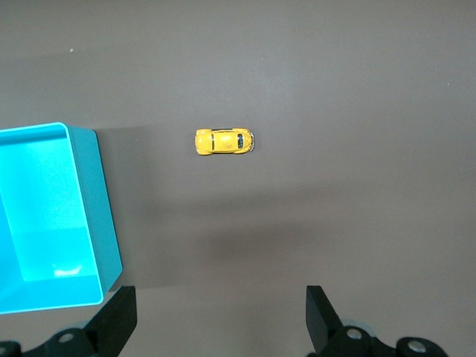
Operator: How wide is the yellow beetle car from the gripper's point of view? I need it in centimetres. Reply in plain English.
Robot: A grasp on the yellow beetle car requires a jaw opening of about 4.3 cm.
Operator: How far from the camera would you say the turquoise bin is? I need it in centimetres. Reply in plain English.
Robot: The z-distance from the camera to the turquoise bin is 60.6 cm.
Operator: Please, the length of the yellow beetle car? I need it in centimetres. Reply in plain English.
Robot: Tip to tip, the yellow beetle car measures about 10.6 cm.
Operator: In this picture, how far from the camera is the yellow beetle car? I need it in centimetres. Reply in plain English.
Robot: The picture puts the yellow beetle car at a depth of 52.0 cm.
